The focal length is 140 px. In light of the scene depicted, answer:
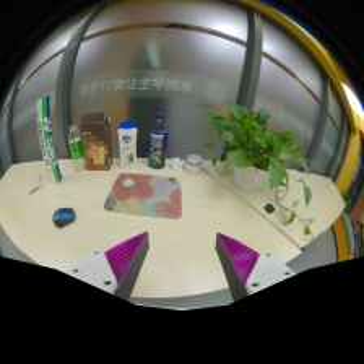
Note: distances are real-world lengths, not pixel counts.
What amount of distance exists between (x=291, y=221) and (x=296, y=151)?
0.943ft

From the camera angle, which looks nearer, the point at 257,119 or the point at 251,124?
the point at 251,124

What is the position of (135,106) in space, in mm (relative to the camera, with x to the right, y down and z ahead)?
(-230, -371, 607)

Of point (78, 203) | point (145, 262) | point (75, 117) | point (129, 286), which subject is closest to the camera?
point (129, 286)

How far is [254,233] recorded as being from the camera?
41.4 cm

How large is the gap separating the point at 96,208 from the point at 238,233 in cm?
46.3

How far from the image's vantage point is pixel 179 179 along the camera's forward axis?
58.6 centimetres

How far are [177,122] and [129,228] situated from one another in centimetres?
56.0

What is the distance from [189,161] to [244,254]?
0.516 metres

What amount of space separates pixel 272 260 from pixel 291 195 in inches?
30.86

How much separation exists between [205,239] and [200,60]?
75.7 cm

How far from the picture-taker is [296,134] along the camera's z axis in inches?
30.72

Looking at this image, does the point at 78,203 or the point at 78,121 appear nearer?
the point at 78,203

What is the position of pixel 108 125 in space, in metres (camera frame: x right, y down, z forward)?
(-0.295, -0.221, 0.480)

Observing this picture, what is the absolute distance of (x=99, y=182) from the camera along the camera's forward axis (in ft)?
1.618

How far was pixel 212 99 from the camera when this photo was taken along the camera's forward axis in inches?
24.97

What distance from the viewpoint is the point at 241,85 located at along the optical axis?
57.5cm

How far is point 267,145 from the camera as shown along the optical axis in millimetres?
454

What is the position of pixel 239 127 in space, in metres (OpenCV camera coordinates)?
(0.206, -0.194, 0.456)

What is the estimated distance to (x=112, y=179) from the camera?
52.2 cm

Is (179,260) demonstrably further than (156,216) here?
No

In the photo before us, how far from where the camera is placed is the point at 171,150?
790 mm

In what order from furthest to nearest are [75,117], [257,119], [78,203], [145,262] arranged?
[75,117]
[257,119]
[78,203]
[145,262]
